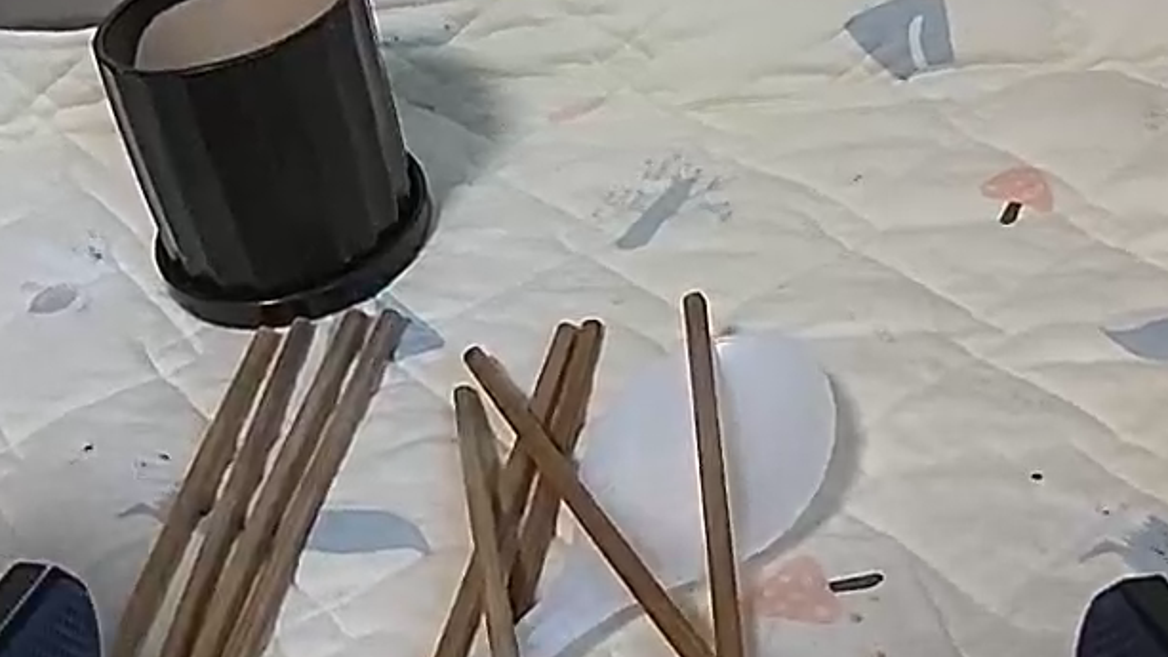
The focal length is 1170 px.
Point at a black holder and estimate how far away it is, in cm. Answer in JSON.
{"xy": [273, 134], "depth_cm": 38.9}
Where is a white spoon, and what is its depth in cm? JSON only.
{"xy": [673, 477], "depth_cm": 34.0}
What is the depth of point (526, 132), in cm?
51.3
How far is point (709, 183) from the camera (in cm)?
46.2
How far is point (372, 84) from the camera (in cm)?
41.9
